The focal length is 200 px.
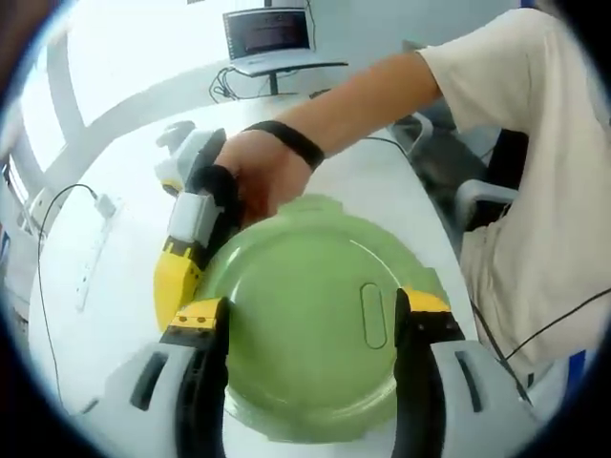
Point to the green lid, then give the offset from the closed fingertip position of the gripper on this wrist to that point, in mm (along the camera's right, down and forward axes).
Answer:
[309, 319], offset (1, 9, -15)

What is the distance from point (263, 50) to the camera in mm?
561

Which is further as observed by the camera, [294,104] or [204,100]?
[204,100]

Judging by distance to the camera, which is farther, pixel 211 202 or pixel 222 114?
pixel 222 114

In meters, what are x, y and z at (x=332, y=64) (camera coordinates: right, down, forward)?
(0.061, -0.479, 0.491)

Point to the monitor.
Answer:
[269, 29]

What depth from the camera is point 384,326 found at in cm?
10.9

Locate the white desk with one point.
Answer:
(115, 286)

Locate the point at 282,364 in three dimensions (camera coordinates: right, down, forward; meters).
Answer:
(-0.018, 0.087, 0.096)

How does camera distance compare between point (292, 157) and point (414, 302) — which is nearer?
point (414, 302)

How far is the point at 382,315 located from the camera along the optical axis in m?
0.113

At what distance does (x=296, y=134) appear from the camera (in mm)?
177

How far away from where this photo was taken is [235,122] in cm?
45.4

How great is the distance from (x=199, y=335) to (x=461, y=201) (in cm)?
57.9

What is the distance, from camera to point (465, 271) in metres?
0.309

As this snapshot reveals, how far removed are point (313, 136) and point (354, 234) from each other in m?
0.106

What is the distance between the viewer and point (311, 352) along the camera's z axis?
0.330 feet

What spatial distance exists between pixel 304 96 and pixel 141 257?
61.7cm

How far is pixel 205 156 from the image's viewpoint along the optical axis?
0.148m

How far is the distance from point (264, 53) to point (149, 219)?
71.4 cm
